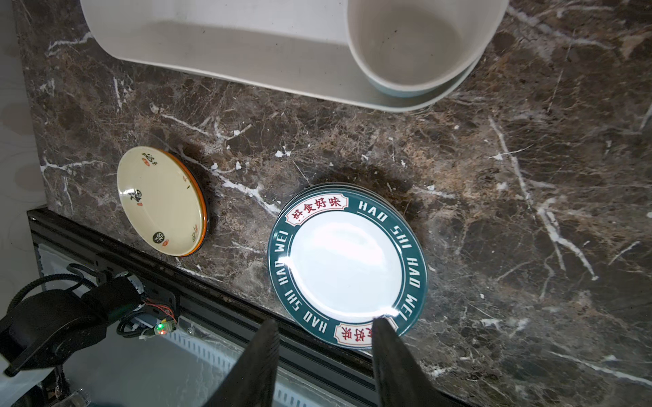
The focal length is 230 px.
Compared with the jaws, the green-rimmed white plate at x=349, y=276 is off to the right.
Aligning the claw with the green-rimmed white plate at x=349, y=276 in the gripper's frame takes 31mm to the right and 108mm down.
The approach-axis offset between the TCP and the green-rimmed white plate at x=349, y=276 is 142mm.
